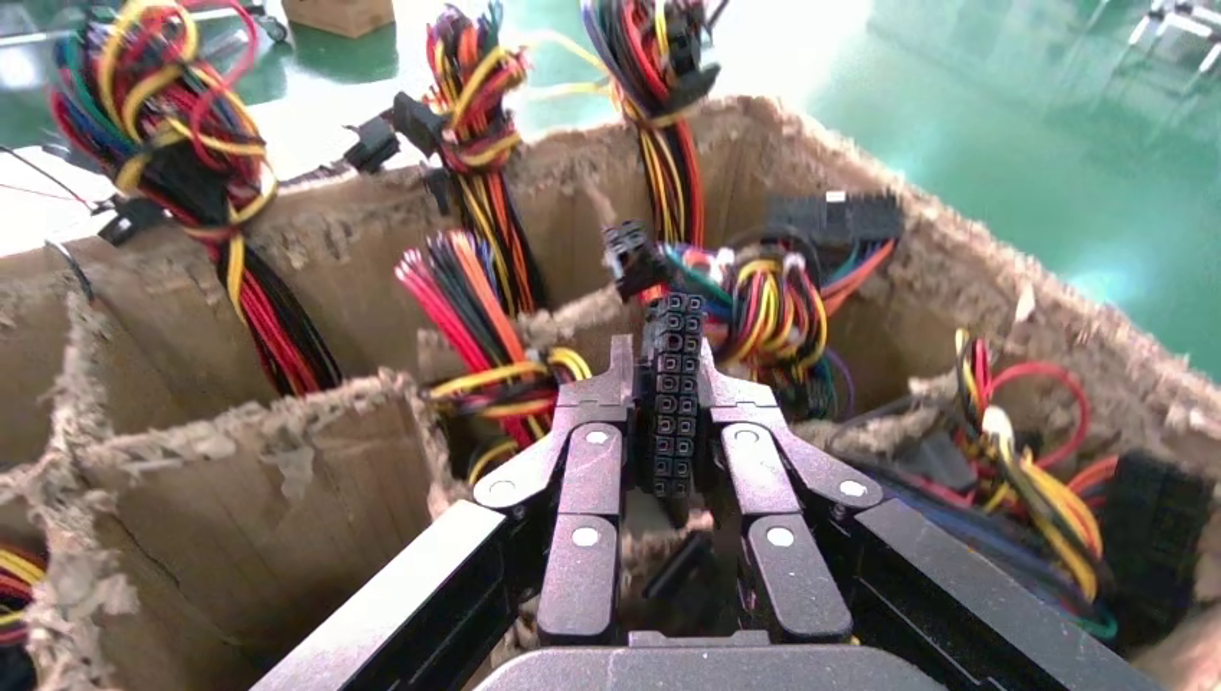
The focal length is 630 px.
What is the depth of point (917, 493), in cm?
16.5
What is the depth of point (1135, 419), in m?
0.186
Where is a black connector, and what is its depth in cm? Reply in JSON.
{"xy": [841, 216], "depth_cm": 23.3}
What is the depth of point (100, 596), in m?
0.148
